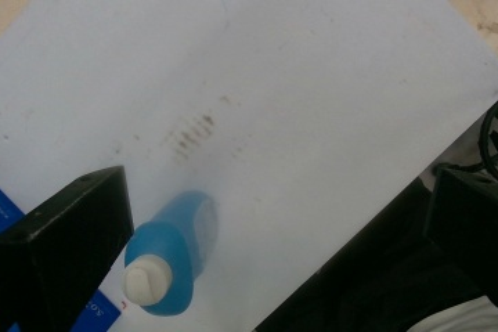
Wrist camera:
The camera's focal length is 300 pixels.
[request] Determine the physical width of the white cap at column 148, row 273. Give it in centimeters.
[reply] My estimate is 3.1 cm.
